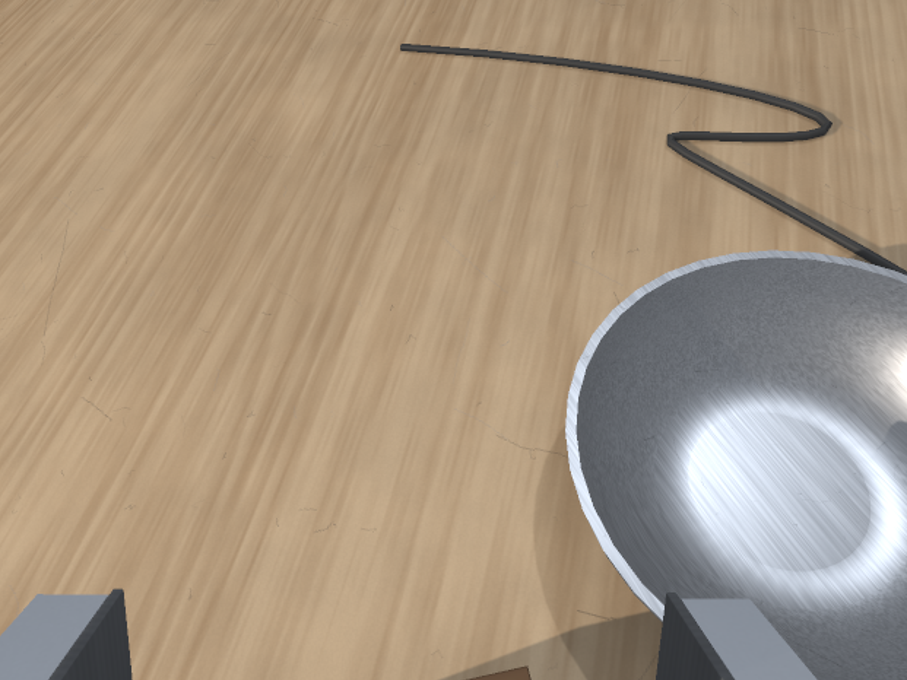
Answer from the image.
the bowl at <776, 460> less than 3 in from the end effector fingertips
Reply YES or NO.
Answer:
NO
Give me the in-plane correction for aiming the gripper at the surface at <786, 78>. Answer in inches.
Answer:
Right 7.3 in, up 4.9 in
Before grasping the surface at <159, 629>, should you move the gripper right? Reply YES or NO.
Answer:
NO
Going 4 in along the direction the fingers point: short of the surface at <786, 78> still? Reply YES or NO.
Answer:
YES
